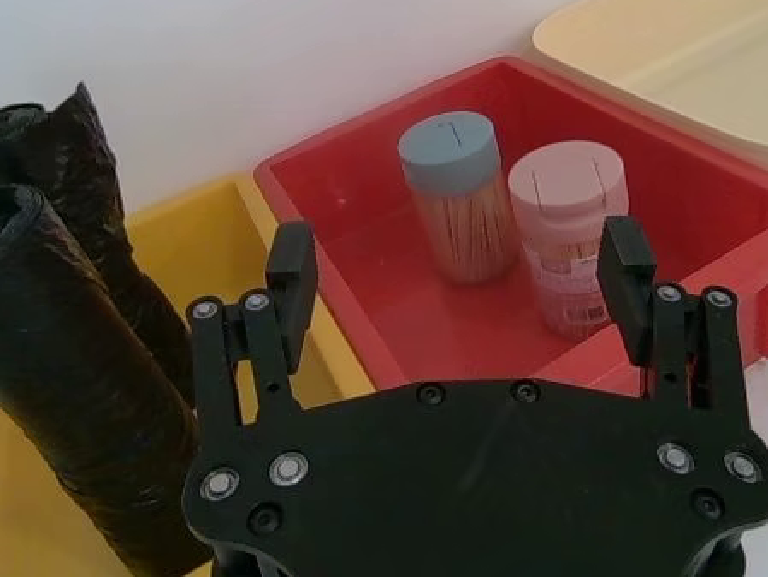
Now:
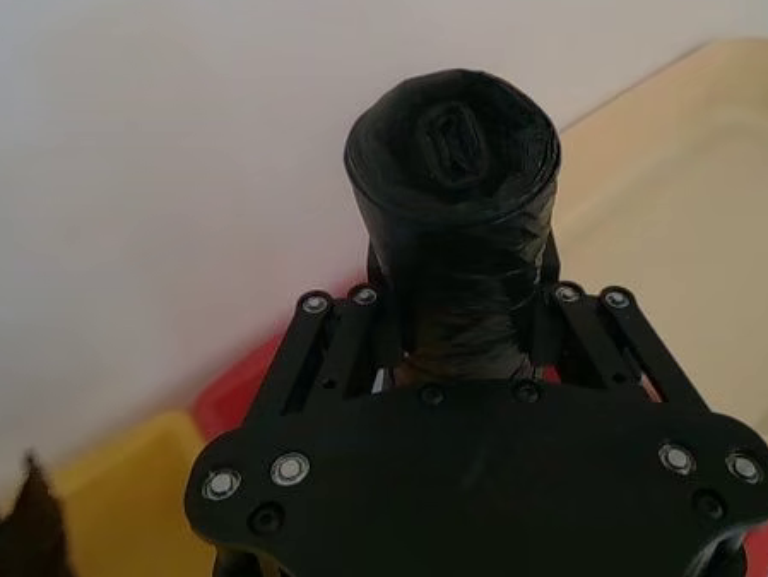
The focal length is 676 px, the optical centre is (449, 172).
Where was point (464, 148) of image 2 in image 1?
moved
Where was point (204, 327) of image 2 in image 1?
[271, 105]
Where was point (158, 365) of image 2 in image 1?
[231, 134]
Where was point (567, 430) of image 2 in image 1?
on the gripper
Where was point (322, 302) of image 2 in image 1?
on the gripper
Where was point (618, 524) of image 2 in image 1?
on the gripper
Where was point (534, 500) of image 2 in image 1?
on the gripper
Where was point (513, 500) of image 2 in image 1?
on the gripper
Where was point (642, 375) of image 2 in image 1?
on the gripper
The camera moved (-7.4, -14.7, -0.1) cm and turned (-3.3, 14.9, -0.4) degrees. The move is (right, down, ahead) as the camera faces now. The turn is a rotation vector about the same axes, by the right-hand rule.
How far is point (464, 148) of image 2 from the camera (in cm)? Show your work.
Match in image 1: it moved, so can't triangulate
Depth by eye ≈ 12.5 cm
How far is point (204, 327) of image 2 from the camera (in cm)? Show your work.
Match in image 1: (271, 105)
Lens distortion: small
With the camera's turn undone = (271, 105) rotated by (3.3, -14.9, 0.4) degrees = (62, 53)
Disparity in y = 53 - 327 = -274 px
Pixels from centre = 53 - 172 = -119 px
Depth = (focal length × move down - pixels from centre × move ahead) / disparity = (676 × (-14.7) - (-119) × (-0.1)) / (-274) = (-9937.2 - 11.9) / (-274) = -9949.1 / (-274) = 36.3 cm
